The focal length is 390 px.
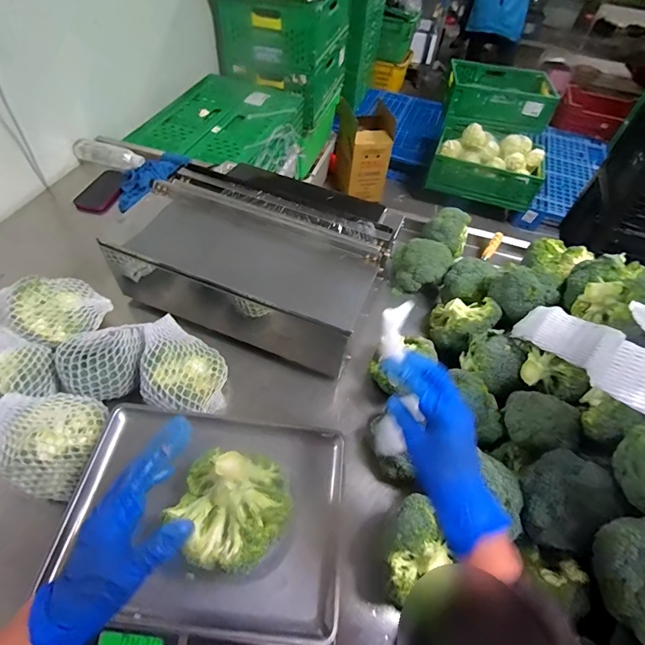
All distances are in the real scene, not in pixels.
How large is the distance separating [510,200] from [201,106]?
1735mm

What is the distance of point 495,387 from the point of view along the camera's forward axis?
0.642 m

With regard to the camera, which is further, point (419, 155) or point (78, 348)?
point (419, 155)

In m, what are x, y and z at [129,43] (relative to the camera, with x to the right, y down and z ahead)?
(-0.577, -0.837, 1.157)

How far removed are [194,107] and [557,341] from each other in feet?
4.612

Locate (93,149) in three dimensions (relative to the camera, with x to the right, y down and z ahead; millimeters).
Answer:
(-667, -506, 1126)

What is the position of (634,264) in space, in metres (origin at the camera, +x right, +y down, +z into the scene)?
(0.702, -0.131, 0.870)

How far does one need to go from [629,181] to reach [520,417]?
0.868 m

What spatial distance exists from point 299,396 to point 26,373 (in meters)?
0.439

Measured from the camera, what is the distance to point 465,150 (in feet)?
7.253

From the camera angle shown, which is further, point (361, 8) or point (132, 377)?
point (361, 8)

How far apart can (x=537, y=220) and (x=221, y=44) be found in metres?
1.942

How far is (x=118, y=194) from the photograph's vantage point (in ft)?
3.331

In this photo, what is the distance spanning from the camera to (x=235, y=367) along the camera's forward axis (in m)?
0.736

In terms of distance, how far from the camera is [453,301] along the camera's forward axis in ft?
2.524

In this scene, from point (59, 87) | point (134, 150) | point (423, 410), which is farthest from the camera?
point (134, 150)

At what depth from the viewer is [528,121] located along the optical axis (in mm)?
2231

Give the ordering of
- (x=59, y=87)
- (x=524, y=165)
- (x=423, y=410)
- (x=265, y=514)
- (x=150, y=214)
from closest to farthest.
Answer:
(x=423, y=410)
(x=265, y=514)
(x=150, y=214)
(x=59, y=87)
(x=524, y=165)

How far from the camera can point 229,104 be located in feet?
4.768

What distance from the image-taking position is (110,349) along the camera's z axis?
1.989 feet

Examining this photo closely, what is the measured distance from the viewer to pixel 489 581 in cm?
31.6

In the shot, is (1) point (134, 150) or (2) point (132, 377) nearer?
(2) point (132, 377)

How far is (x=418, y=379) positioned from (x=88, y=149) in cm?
119.4
